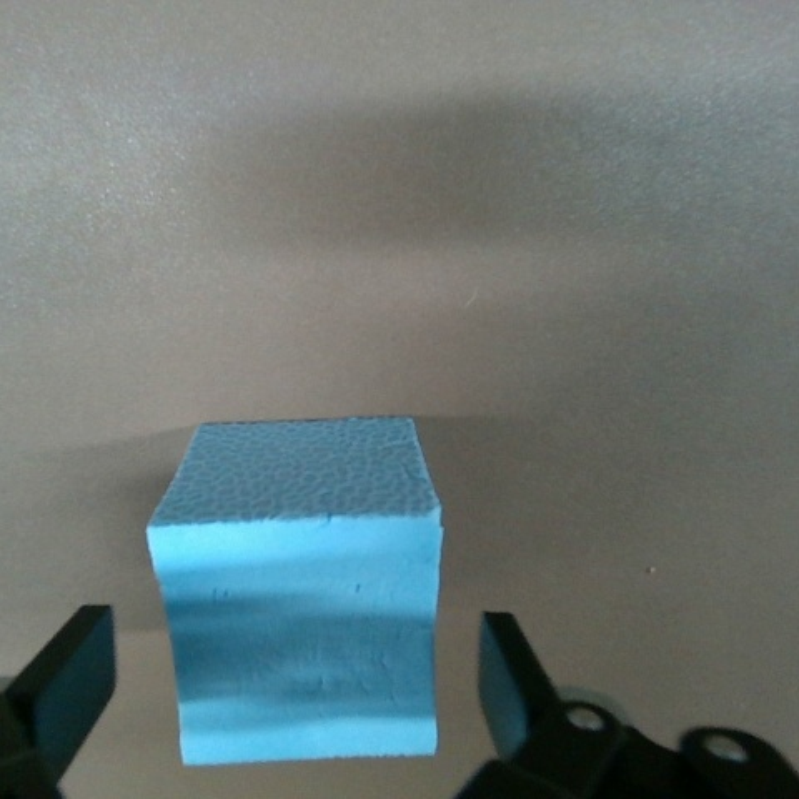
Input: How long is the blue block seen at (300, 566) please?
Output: 77 millimetres.
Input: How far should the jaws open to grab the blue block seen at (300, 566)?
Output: 53 millimetres.
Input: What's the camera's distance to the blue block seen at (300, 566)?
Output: 121 millimetres.
